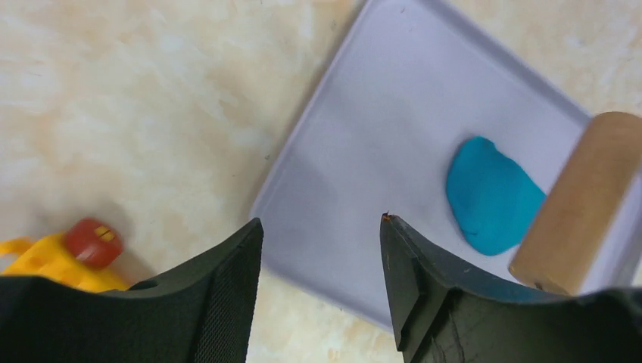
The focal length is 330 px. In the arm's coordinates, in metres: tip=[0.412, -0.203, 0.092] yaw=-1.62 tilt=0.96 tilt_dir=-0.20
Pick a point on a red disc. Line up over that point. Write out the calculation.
Red disc: pixel (92, 241)
Going straight down, the gripper lands at: (303, 218)
Gap right in the picture ≈ -0.115 m
Gap up in the picture ≈ -0.012 m
Picture right, in the arm's axes = (cos(yaw), sin(yaw)) = (cos(-1.62), sin(-1.62)) = (-0.049, -0.999)
Picture up, in the arm's axes = (-sin(yaw), cos(yaw)) = (0.999, -0.049)
Move = gap right * picture right + gap up * picture up = -0.115 * (-0.049, -0.999) + (-0.012) * (0.999, -0.049) = (-0.006, 0.115) m
New position = tip + move = (0.412, -0.203) + (-0.006, 0.115) = (0.406, -0.088) m
Length of the move = sqrt((-0.006)^2 + 0.115^2) = 0.115 m
Lined up before the move (within 0.02 m)? 0.115 >= 0.02, so no
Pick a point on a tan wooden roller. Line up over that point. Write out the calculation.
Tan wooden roller: pixel (551, 262)
Going straight down, the gripper lands at: (303, 218)
Gap right in the picture ≈ 0.114 m
Gap up in the picture ≈ -0.019 m
Picture right, in the arm's axes = (cos(yaw), sin(yaw)) = (cos(-1.62), sin(-1.62)) = (-0.049, -0.999)
Picture up, in the arm's axes = (-sin(yaw), cos(yaw)) = (0.999, -0.049)
Move = gap right * picture right + gap up * picture up = 0.114 * (-0.049, -0.999) + (-0.019) * (0.999, -0.049) = (-0.025, -0.113) m
New position = tip + move = (0.412, -0.203) + (-0.025, -0.113) = (0.387, -0.316) m
Length of the move = sqrt((-0.025)^2 + (-0.113)^2) = 0.116 m
Lined up before the move (within 0.02 m)? 0.116 >= 0.02, so no
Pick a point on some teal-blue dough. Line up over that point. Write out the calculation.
Teal-blue dough: pixel (496, 197)
Going straight down, the gripper lands at: (303, 218)
Gap right in the picture ≈ 0.143 m
Gap up in the picture ≈ 0.016 m
Picture right, in the arm's axes = (cos(yaw), sin(yaw)) = (cos(-1.62), sin(-1.62)) = (-0.049, -0.999)
Picture up, in the arm's axes = (-sin(yaw), cos(yaw)) = (0.999, -0.049)
Move = gap right * picture right + gap up * picture up = 0.143 * (-0.049, -0.999) + 0.016 * (0.999, -0.049) = (0.009, -0.144) m
New position = tip + move = (0.412, -0.203) + (0.009, -0.144) = (0.421, -0.347) m
Length of the move = sqrt(0.009^2 + (-0.144)^2) = 0.144 m
Lined up before the move (within 0.02 m)? 0.144 >= 0.02, so no
